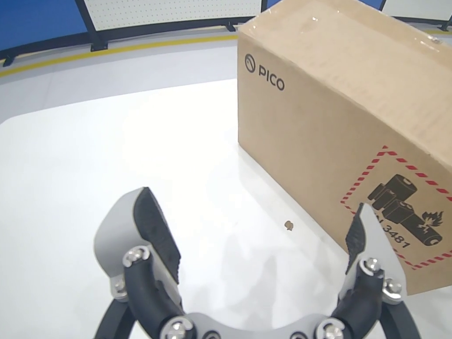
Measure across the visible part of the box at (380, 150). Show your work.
Real size ≈ 22.5 cm
Endpoints: (335, 239), (438, 40)
Apparent size = √((438 − 335)² + (239 − 40)²) = 224 px
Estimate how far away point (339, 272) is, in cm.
24.6
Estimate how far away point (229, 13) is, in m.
1.932
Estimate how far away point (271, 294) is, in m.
0.229
